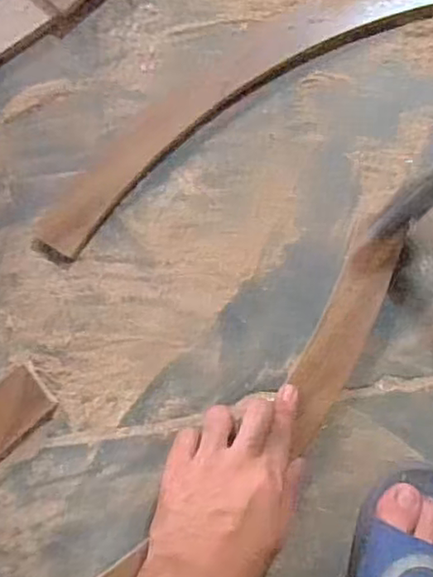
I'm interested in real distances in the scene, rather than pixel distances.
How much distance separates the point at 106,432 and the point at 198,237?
18.7 centimetres

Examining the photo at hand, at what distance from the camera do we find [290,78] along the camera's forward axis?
58.6 centimetres

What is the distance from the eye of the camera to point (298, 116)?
58.2 cm

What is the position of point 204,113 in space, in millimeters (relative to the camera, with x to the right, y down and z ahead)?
(-11, -164, 589)

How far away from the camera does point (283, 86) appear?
58.5 cm

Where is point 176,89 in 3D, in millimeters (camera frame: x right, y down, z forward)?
(-37, -187, 594)

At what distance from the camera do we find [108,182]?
1.914 ft

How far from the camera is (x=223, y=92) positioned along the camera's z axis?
589 mm

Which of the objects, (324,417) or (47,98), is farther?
(47,98)

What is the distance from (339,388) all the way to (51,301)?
0.264 meters

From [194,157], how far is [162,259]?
0.098 metres

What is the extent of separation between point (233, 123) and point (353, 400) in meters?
0.273

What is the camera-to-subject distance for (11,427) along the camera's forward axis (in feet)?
1.844

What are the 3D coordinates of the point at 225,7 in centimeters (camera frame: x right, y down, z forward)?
(0.9, -27.2, 60.3)

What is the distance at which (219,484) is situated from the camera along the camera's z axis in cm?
47.1

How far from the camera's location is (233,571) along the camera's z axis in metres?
0.437

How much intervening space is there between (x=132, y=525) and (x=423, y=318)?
30.6 centimetres

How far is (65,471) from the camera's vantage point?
560 mm

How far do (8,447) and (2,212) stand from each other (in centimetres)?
20.8
